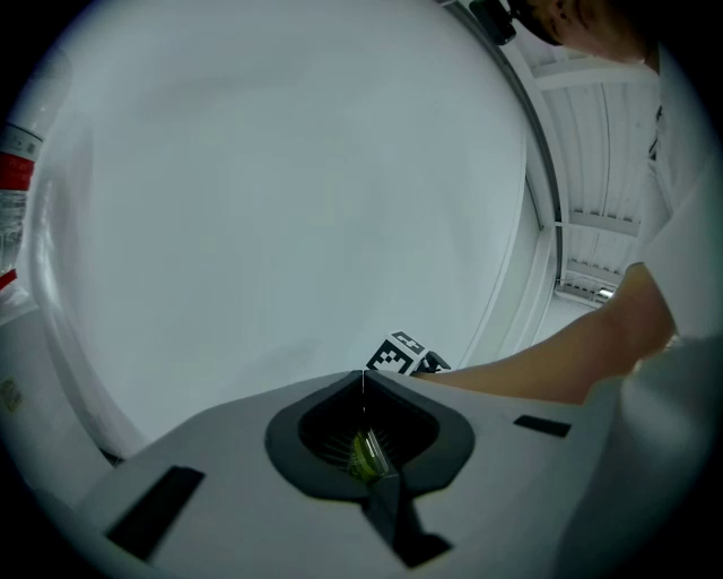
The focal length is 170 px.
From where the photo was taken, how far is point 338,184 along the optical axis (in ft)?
1.011

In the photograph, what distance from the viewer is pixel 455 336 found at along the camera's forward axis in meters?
0.672

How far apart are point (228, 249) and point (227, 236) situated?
2.2 cm

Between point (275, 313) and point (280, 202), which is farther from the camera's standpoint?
point (275, 313)

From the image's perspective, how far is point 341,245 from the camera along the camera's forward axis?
1.138 feet

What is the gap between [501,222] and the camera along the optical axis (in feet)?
2.087

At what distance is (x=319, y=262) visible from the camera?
335mm

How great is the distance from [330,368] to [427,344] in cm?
36.5

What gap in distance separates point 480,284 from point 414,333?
41.0cm

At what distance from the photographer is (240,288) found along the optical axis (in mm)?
276

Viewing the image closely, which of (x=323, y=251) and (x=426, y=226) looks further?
(x=426, y=226)

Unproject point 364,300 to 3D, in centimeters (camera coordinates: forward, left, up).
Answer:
(40.9, -0.6, -2.6)

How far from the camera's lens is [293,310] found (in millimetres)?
335

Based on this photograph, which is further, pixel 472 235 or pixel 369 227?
pixel 472 235

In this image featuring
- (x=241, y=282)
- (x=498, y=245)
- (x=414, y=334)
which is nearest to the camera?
(x=241, y=282)

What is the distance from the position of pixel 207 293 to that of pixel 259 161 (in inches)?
10.02

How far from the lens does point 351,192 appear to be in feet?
1.066

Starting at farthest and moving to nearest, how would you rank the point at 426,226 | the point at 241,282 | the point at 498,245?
the point at 498,245 > the point at 426,226 > the point at 241,282

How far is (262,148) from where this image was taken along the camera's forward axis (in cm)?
22.6

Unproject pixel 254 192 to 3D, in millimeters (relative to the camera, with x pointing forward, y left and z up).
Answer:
(245, 186, 168)

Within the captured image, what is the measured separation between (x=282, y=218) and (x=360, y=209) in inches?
6.30

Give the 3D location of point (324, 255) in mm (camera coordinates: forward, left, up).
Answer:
(336, 75, 69)

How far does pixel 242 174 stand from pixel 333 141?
0.186m
